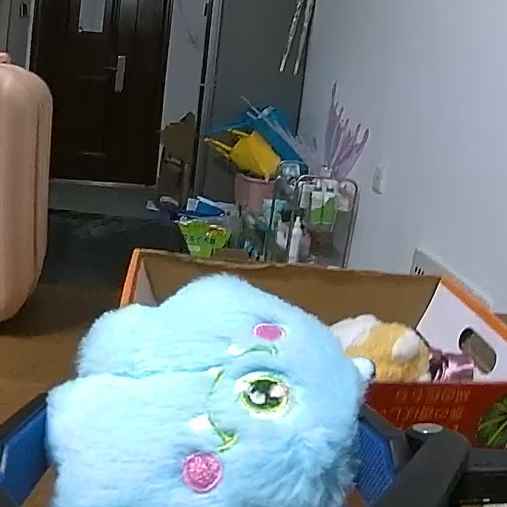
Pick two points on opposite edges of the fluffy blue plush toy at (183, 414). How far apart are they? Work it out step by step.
True size ~ 7.2 cm
Endpoints: (48, 412), (358, 417)
Size in pixels = sqrt((358 - 48)**2 + (417 - 412)**2) = 310 px
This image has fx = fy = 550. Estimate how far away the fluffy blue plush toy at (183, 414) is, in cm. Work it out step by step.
Depth = focal length * true size / size in pixels = 550 * 7.2 / 310 = 12.8 cm
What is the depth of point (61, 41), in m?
4.374
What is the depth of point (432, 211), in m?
1.499
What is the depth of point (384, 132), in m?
1.861
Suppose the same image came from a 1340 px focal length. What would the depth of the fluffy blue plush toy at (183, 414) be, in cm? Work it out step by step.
Depth = focal length * true size / size in pixels = 1340 * 7.2 / 310 = 31.1 cm
